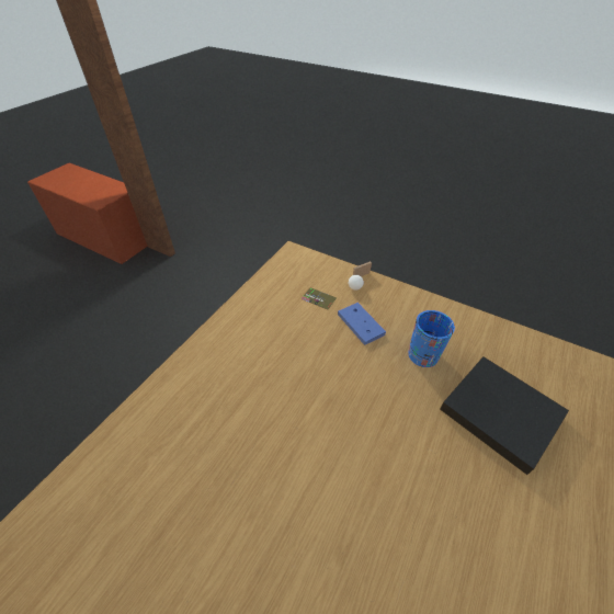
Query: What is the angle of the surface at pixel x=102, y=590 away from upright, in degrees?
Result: 90
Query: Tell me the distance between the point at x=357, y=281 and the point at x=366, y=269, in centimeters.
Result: 8
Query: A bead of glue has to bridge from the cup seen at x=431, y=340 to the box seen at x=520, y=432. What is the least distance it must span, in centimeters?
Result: 7
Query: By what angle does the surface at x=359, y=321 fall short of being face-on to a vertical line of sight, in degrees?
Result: 0
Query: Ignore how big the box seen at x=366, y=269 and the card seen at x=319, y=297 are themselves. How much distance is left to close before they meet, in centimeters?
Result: 10
